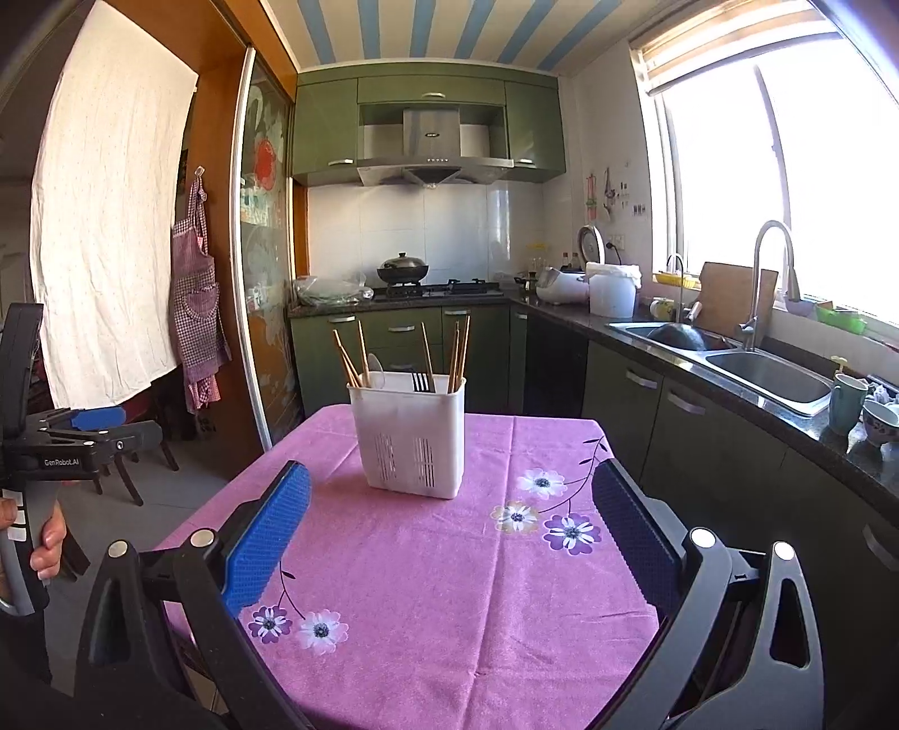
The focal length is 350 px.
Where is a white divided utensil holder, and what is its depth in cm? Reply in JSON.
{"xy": [410, 434], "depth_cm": 42.0}
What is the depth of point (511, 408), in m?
2.14
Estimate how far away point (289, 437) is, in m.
0.61
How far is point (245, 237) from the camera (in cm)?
127.8
